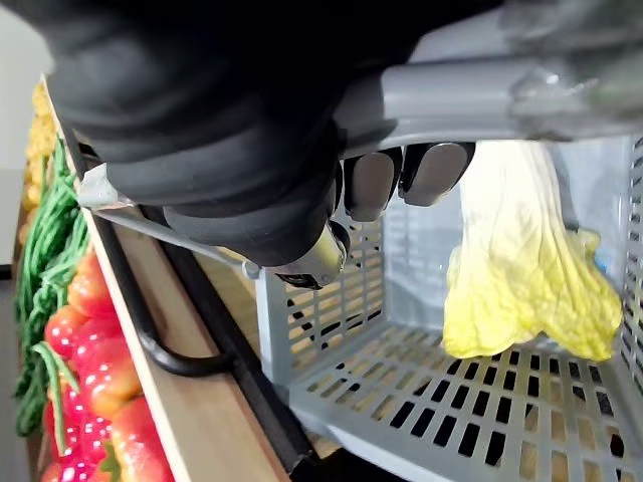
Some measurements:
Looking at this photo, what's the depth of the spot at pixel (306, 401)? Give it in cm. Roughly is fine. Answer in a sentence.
The spot at pixel (306, 401) appears at a camera distance of 25 centimetres.
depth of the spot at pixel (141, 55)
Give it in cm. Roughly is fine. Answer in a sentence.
The spot at pixel (141, 55) lies at roughly 4 centimetres from the camera.
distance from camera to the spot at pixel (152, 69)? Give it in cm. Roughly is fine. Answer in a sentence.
The distance between the lens and the spot at pixel (152, 69) is 4 centimetres.
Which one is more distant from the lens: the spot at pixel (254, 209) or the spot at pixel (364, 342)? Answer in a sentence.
Between the spot at pixel (254, 209) and the spot at pixel (364, 342), the object deeper in the scene is the spot at pixel (364, 342).
